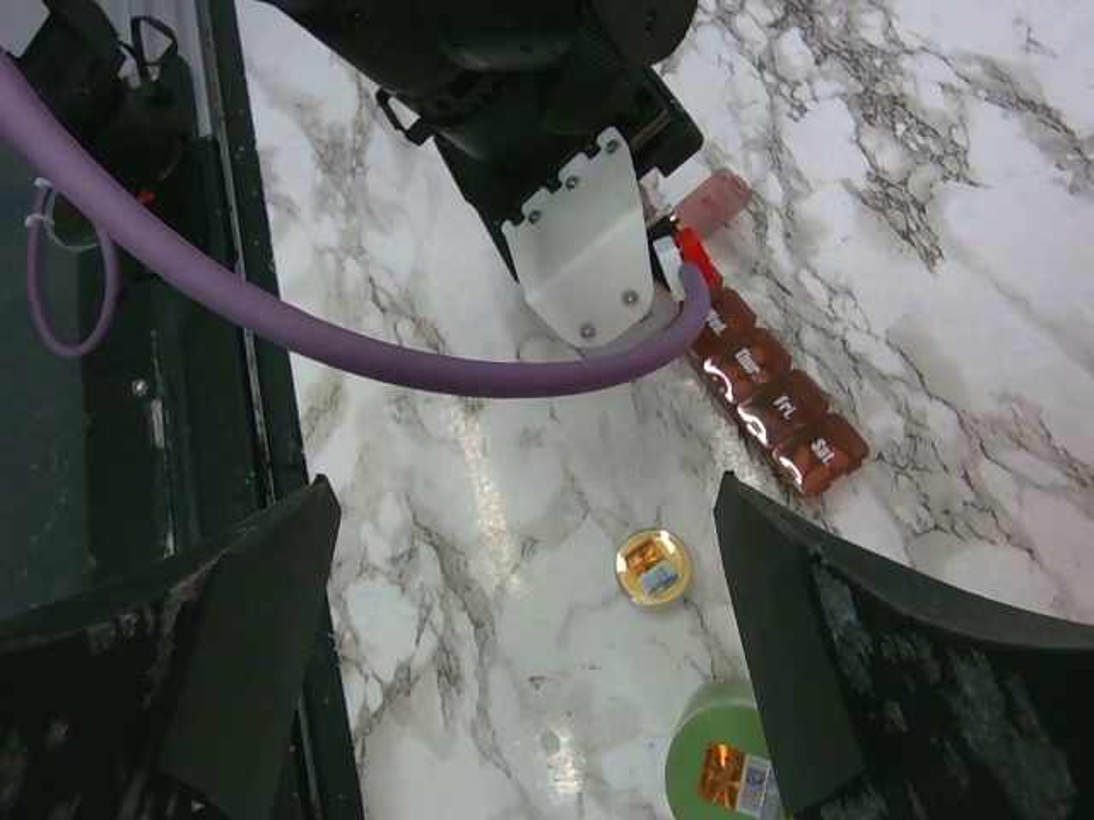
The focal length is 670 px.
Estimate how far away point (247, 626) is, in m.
0.106
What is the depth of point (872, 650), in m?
0.078
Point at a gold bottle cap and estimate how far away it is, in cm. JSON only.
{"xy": [655, 559], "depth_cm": 33.4}
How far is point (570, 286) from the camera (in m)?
0.241
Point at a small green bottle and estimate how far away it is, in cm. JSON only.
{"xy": [720, 778], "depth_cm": 22.1}
